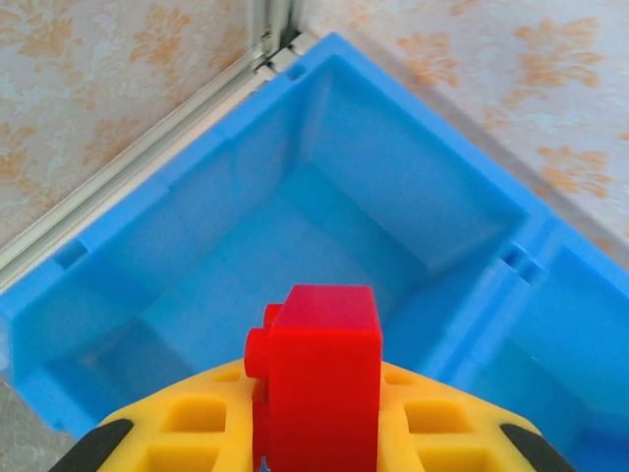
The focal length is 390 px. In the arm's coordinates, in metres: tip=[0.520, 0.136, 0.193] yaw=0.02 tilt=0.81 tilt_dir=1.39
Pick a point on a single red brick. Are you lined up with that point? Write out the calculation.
Single red brick: pixel (320, 364)
Going straight down, the gripper lands at: (314, 380)
Gap right in the image ≈ -0.007 m
Gap up in the image ≈ 0.003 m
Image right, in the arm's axes = (cos(yaw), sin(yaw)) = (cos(0.02), sin(0.02)) = (1.000, 0.020)
Image up, in the arm's axes = (-sin(yaw), cos(yaw)) = (-0.020, 1.000)
Move = gap right × image right + gap up × image up = -0.007 × (1.000, 0.020) + 0.003 × (-0.020, 1.000) = (-0.007, 0.003) m
New position = tip + move = (0.520, 0.136) + (-0.007, 0.003) = (0.513, 0.139) m
Distance to move = √((-0.007)² + 0.003²) = 0.008 m
Lined up (within 0.02 m)? 0.008 < 0.02, so yes
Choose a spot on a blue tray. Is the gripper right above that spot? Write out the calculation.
Blue tray: pixel (433, 118)
Going straight down, the gripper lands at: (314, 380)
Gap right in the image ≈ 0.076 m
Gap up in the image ≈ 0.126 m
Image right, in the arm's axes = (cos(yaw), sin(yaw)) = (cos(0.02), sin(0.02)) = (1.000, 0.020)
Image up, in the arm's axes = (-sin(yaw), cos(yaw)) = (-0.020, 1.000)
Move = gap right × image right + gap up × image up = 0.076 × (1.000, 0.020) + 0.126 × (-0.020, 1.000) = (0.073, 0.128) m
New position = tip + move = (0.520, 0.136) + (0.073, 0.128) = (0.593, 0.264) m
Distance to move = √(0.073² + 0.128²) = 0.147 m
Lined up (within 0.02 m)? 0.147 ≥ 0.02, so no
